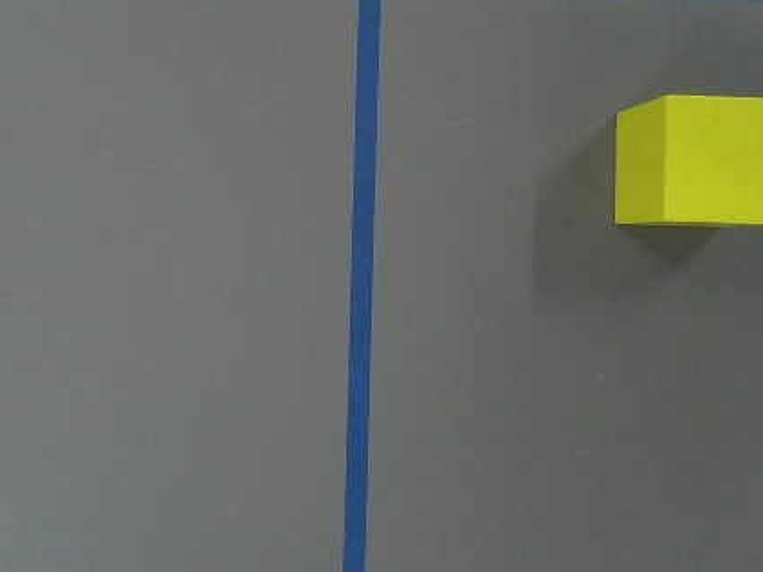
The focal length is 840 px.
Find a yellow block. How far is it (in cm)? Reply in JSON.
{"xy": [702, 159], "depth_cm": 33.0}
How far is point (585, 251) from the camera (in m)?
0.379
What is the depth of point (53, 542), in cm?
37.7
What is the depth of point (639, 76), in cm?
38.0
